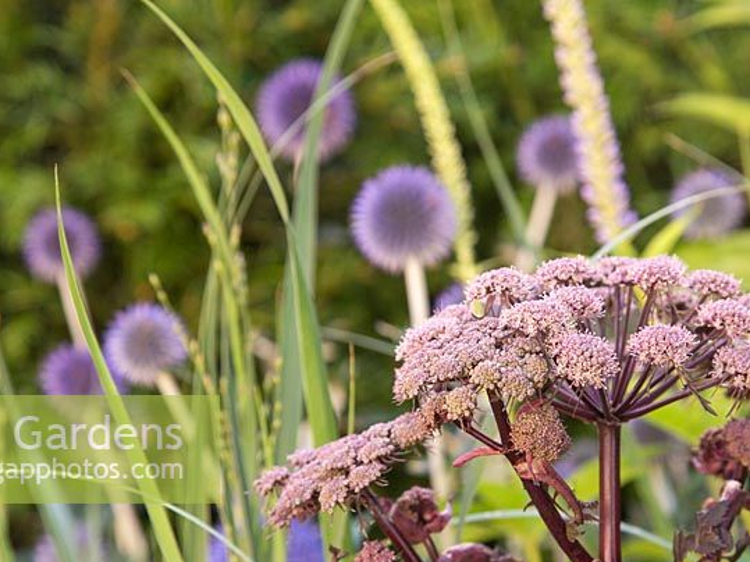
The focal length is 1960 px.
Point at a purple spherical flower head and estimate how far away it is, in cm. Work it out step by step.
Pixel: (402, 219)
Opposite edges: (354, 237), (451, 201)
Apparent size = sqrt((451 - 354)^2 + (237 - 201)^2) = 103 px
True size ≈ 4.7 cm
Depth = focal length * true size / apparent size = 1960 * 4.7 / 103 = 89.4 cm
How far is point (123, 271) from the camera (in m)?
1.220
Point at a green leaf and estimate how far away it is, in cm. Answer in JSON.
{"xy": [742, 120], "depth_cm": 88.1}
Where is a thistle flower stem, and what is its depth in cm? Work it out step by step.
Pixel: (537, 226)
Opposite edges: (525, 270), (548, 185)
Apparent size = sqrt((548 - 525)^2 + (270 - 185)^2) = 88 px
True size ≈ 4.3 cm
Depth = focal length * true size / apparent size = 1960 * 4.3 / 88 = 95.8 cm
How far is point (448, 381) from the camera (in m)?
0.555
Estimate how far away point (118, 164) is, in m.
1.151
